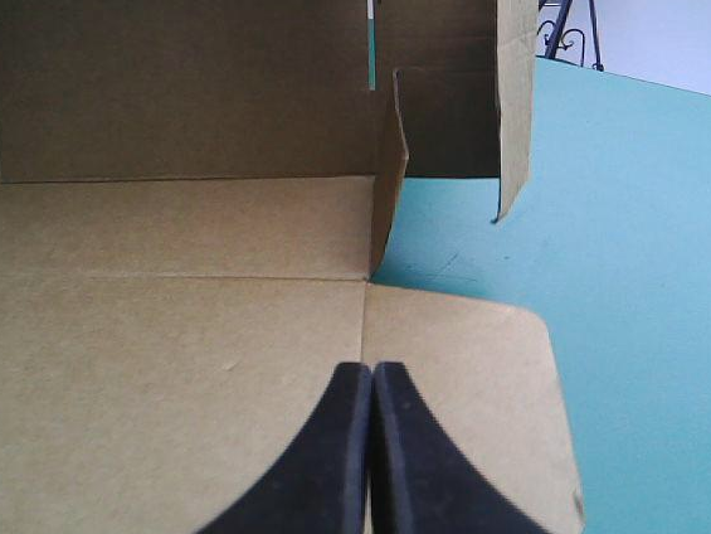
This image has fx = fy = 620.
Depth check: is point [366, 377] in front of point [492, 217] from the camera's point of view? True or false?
true
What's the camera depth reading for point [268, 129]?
44.9cm
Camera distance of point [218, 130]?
45.1cm
